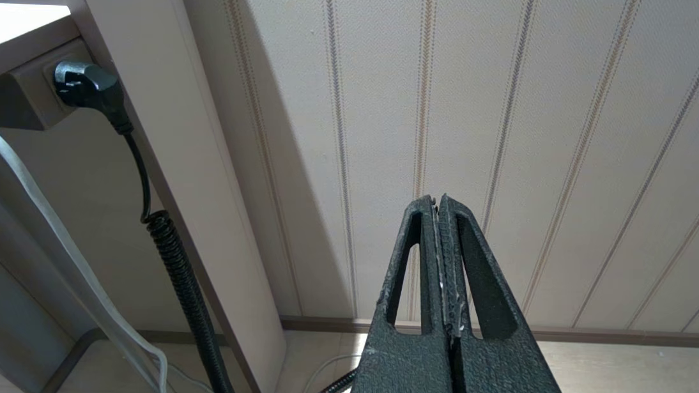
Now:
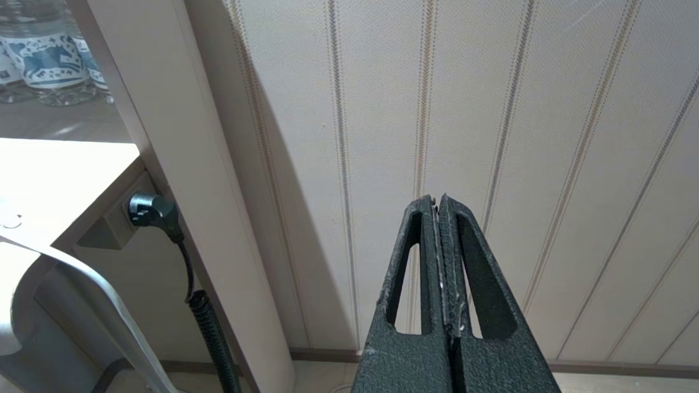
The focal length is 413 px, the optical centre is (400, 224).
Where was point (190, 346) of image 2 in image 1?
[169, 313]
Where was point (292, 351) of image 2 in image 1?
[283, 319]
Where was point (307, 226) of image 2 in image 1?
[294, 158]
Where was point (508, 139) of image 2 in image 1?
[529, 33]
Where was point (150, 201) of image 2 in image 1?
[83, 69]
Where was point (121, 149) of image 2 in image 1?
[47, 11]
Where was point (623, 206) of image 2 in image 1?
[662, 123]
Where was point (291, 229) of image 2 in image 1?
[275, 162]
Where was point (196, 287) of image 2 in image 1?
[155, 205]
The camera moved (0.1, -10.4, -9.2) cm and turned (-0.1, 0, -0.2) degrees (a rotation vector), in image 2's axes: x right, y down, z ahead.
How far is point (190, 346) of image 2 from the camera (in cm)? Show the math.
Same point in image 1: (169, 313)
Lens distortion: small
With the camera's turn undone = (169, 313) rotated by (0.1, 0, 0.2) degrees = (169, 311)
Shift in y = 311 - 346 = -35 px
Pixels from centre = 311 - 224 = 87 px
Depth = (focal length * move down - pixels from centre * move ahead) / shift = (413 * (-10.4) - 87 * (-9.2)) / (-35) = (-4295.2 - (-800.4)) / (-35) = -3494.8 / (-35) = 99.9 cm
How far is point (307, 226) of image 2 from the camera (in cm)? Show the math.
Same point in image 1: (294, 158)
Lens distortion: small
With the camera's turn undone = (294, 158) rotated by (0.1, 0, 0.2) degrees = (294, 157)
Shift in y = 157 - 226 = -69 px
Pixels from centre = 157 - 224 = -67 px
Depth = (focal length * move down - pixels from centre * move ahead) / shift = (413 * (-10.4) - (-67) * (-9.2)) / (-69) = (-4295.2 - 616.4) / (-69) = -4911.6 / (-69) = 71.2 cm
